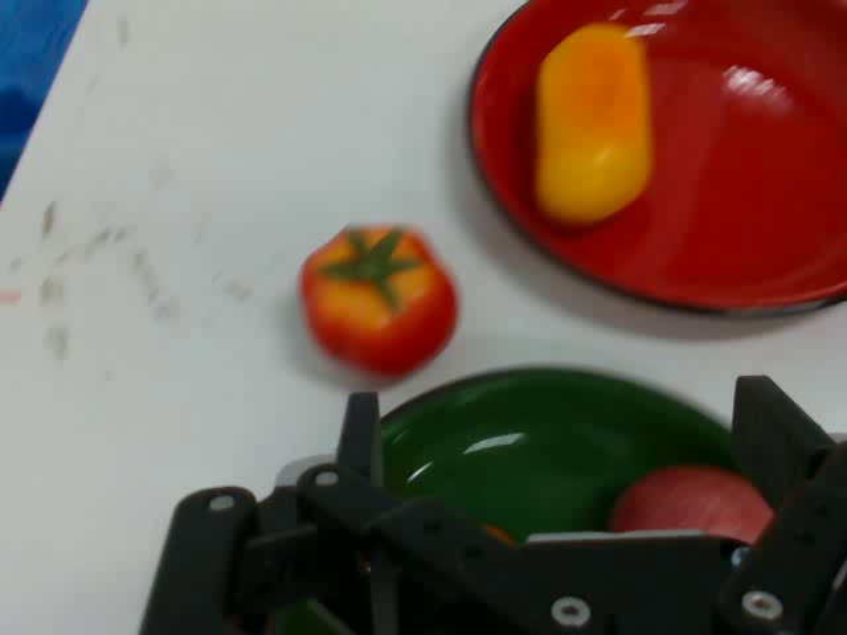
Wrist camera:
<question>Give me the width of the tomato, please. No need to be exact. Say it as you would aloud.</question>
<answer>Six centimetres.</answer>
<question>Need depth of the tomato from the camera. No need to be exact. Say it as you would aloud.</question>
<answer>Thirty-four centimetres.</answer>
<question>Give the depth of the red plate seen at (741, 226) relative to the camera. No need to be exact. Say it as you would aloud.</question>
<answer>Forty-two centimetres.</answer>
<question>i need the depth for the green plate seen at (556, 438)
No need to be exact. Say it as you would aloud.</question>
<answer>Thirty-five centimetres.</answer>
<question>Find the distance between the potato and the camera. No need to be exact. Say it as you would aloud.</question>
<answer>Twenty-nine centimetres.</answer>
